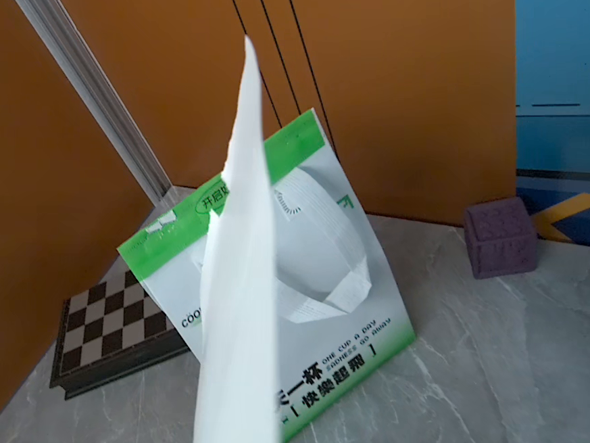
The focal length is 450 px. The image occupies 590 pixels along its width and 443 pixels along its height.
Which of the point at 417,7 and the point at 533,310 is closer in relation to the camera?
the point at 417,7

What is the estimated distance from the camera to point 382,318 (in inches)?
19.08

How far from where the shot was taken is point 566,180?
1.750 ft

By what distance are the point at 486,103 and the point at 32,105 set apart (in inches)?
24.69

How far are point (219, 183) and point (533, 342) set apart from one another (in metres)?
0.34

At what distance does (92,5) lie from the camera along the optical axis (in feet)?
2.08

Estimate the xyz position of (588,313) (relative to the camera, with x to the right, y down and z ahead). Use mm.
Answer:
(272, 85, 507)

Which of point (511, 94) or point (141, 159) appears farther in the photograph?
point (141, 159)

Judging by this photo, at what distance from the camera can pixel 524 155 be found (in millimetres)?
532

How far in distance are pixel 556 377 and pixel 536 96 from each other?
24.2 centimetres

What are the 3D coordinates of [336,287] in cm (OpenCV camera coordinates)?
(3.3, 5.7, 42.8)

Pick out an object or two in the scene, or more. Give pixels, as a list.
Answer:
- receipt [238, 337]

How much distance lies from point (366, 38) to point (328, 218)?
20.8cm

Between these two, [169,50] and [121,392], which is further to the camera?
[169,50]

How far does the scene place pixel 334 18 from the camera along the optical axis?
1.653ft

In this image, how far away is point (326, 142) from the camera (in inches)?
15.70

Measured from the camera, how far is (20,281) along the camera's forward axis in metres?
0.68

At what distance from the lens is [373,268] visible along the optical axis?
17.82 inches
